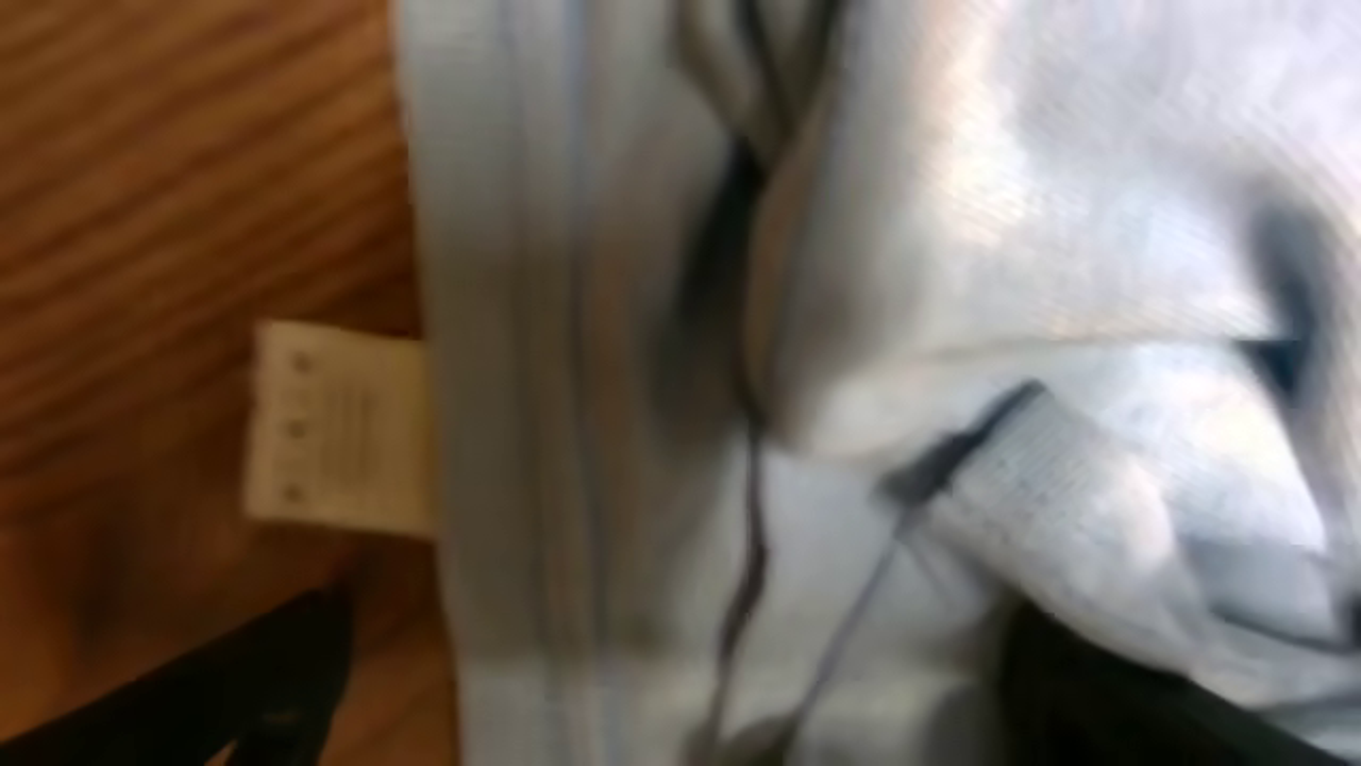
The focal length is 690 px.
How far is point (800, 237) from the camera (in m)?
0.064
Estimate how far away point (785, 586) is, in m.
0.098
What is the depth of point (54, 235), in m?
0.083
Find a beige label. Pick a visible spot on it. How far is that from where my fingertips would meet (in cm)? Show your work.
Where the fingertips would meet: pixel (675, 630), depth ≈ 9.5 cm
Beige label: pixel (341, 426), depth ≈ 9.0 cm
Forward = object depth - fingertip depth = 9.0 - 9.5 = -0.5 cm
Right of the fingertips ≈ -4.4 cm
Down from the fingertips ≈ -2.8 cm
Distance = √(forward² + right² + down²) = √((-0.5)² + (-4.4)² + (-2.8)²) = 5.2 cm
